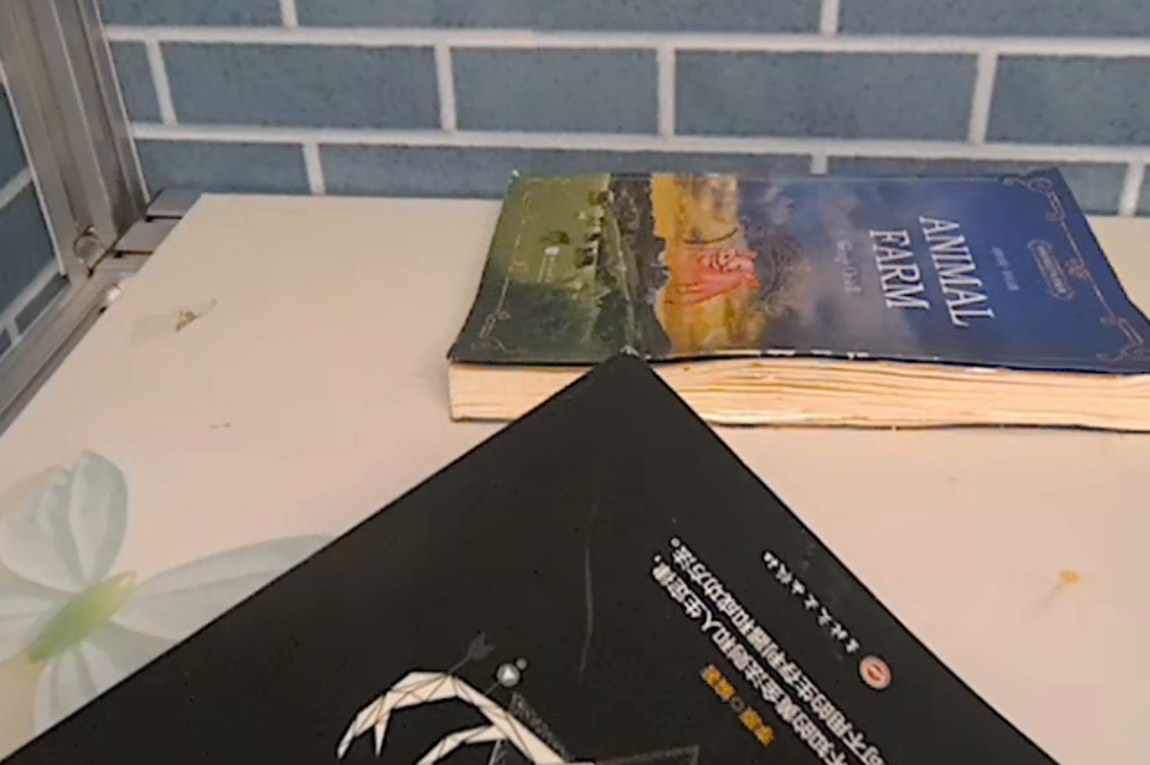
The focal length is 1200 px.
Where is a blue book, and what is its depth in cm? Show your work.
Position in the image: (816, 300)
Edge pixels: (480, 288), (1128, 300)
Size in the image = √((1128 − 480)² + (300 − 288)²) = 648 px
Real size ≈ 21.0 cm
Depth = focal length × real size ÷ size in the image = 1200 × 21.0 ÷ 648 = 38.9 cm
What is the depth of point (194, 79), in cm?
49.6
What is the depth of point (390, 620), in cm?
21.7
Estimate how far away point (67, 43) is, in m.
0.479
